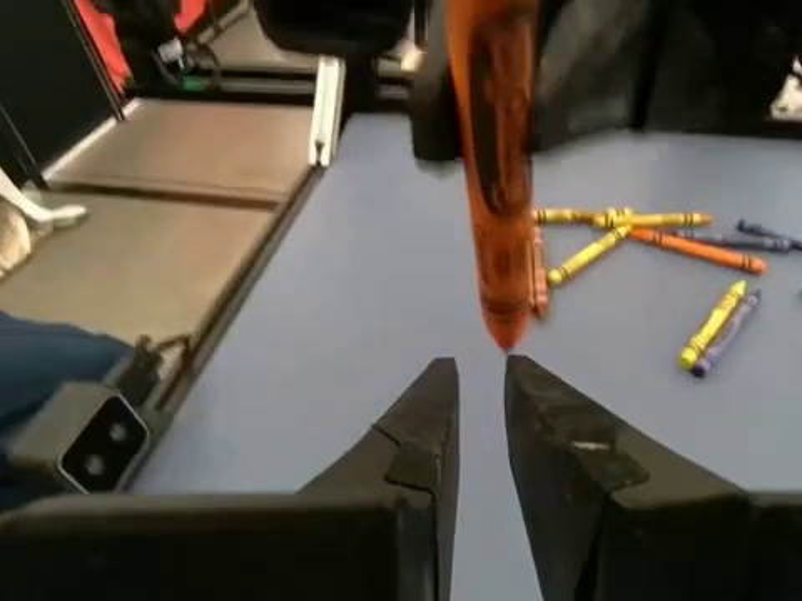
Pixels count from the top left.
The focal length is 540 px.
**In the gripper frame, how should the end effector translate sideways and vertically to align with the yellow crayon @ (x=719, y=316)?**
right: 174 mm, down: 74 mm

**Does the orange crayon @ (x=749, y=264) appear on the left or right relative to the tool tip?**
right

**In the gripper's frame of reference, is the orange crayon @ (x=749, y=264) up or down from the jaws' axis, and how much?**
down: 54 mm

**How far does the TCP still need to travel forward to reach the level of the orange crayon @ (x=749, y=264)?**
260 mm

